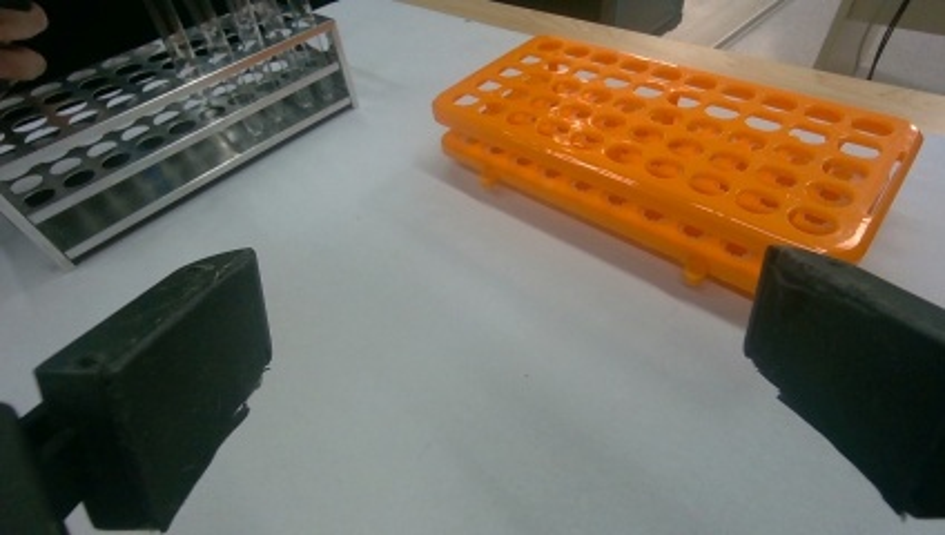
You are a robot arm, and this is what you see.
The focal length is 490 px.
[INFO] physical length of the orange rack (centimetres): 24
